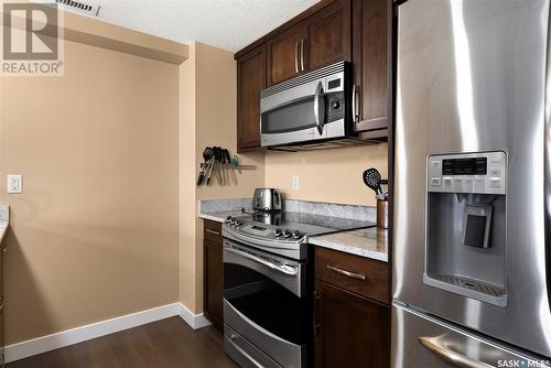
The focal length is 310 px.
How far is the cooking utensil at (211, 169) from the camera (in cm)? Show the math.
Opposite edges: (213, 157), (207, 185)
Physical size ≈ 23.3 cm
Size in pixels = sqrt((213 - 207)^2 + (185 - 157)^2) = 29 px
Distance from the camera = focal length * physical size / size in pixels = 310 * 23.3 / 29 = 249.1 cm
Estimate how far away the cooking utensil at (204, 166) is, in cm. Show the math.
Opposite edges: (209, 146), (200, 185)
Physical size ≈ 32.8 cm
Size in pixels = sqrt((209 - 200)^2 + (185 - 146)^2) = 40 px
Distance from the camera = focal length * physical size / size in pixels = 310 * 32.8 / 40 = 254.2 cm
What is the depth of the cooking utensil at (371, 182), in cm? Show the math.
Opposite edges: (375, 168), (375, 194)
Physical size ≈ 16.0 cm
Size in pixels = 194 - 168 = 26 px
Distance from the camera = focal length * physical size / size in pixels = 310 * 16.0 / 26 = 190.8 cm
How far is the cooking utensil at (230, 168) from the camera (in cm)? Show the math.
Opposite edges: (227, 148), (228, 184)
Physical size ≈ 31.0 cm
Size in pixels = sqrt((228 - 227)^2 + (184 - 148)^2) = 36 px
Distance from the camera = focal length * physical size / size in pixels = 310 * 31.0 / 36 = 266.9 cm
